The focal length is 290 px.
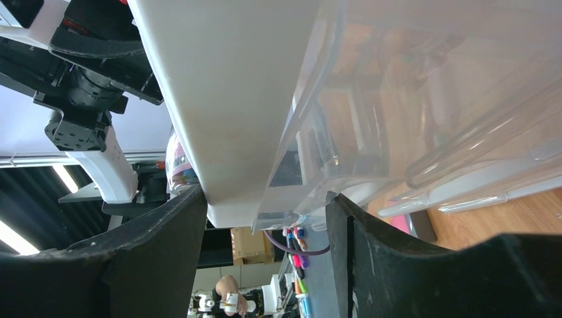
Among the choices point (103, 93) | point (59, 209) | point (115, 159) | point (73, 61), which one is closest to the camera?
point (73, 61)

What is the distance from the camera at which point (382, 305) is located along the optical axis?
65 mm

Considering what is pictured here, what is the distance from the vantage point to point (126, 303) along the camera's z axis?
0.067 m

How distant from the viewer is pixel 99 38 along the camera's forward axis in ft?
0.892

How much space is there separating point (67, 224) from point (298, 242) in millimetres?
3659

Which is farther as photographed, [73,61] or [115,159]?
[115,159]

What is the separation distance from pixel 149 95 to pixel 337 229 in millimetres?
248

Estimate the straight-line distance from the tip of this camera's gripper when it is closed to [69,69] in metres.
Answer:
0.306

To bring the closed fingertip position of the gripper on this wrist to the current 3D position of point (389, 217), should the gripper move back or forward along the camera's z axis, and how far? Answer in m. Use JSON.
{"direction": "forward", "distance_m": 0.203}

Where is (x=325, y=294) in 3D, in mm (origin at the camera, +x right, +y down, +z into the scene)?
(112, 323, 666)

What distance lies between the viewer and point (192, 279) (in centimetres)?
11.5

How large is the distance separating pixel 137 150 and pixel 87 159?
0.481 metres

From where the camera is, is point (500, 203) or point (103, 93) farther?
point (103, 93)

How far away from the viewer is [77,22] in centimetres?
25.8

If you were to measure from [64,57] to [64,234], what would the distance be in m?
3.951

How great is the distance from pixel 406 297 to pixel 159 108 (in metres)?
0.859

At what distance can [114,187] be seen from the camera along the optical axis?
1.668ft

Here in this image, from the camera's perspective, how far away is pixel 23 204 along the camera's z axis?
2.736 metres

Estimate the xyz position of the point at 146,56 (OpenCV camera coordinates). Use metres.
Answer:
(-0.124, -0.094, 0.265)

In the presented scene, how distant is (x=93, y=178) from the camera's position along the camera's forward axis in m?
0.478

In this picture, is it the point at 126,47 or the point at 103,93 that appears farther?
the point at 103,93

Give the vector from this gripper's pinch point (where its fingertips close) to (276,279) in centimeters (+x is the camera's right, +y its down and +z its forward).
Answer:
(0.0, 47.7, 99.6)

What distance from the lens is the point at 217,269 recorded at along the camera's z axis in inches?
161.69

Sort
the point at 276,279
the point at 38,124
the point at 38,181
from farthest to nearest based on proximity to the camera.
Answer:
the point at 38,181 > the point at 276,279 > the point at 38,124

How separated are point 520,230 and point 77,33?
0.402m

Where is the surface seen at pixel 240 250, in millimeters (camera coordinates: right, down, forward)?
(-512, 1287, 3910)

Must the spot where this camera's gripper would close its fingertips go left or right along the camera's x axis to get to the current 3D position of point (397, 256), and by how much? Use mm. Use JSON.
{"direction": "right", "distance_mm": 30}
